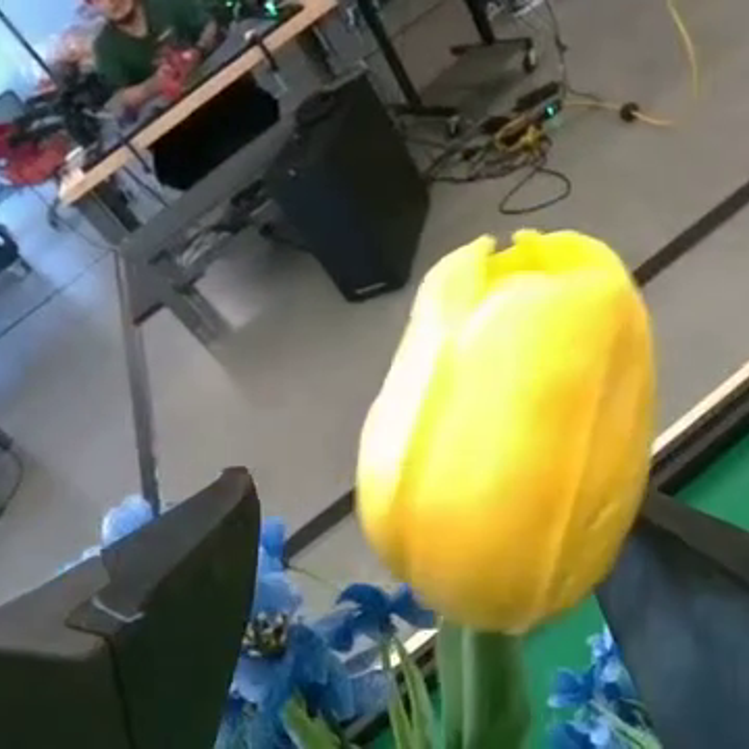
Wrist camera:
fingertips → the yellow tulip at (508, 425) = 0.041 meters
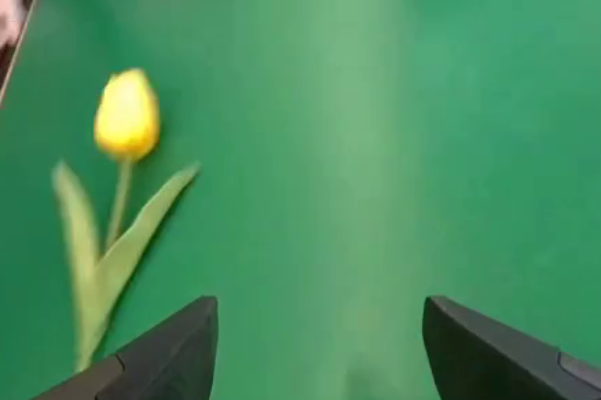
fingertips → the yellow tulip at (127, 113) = 0.204 meters
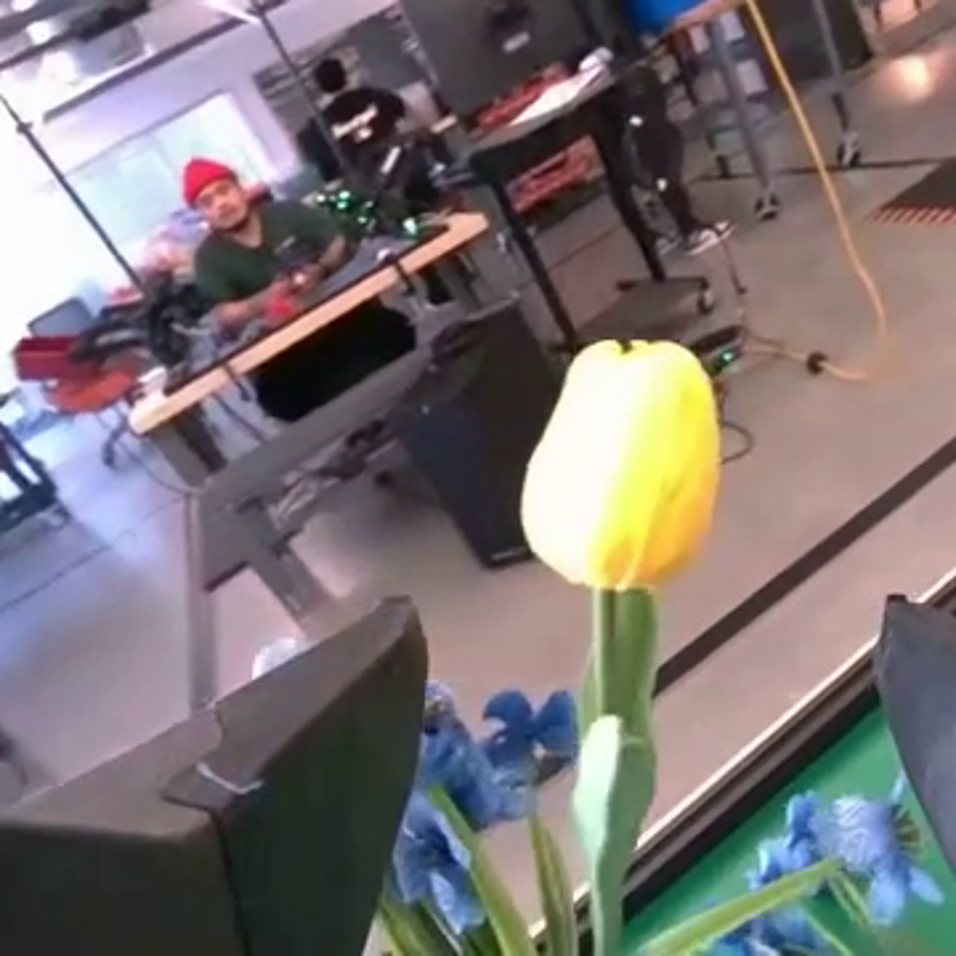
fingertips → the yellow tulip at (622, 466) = 0.037 meters
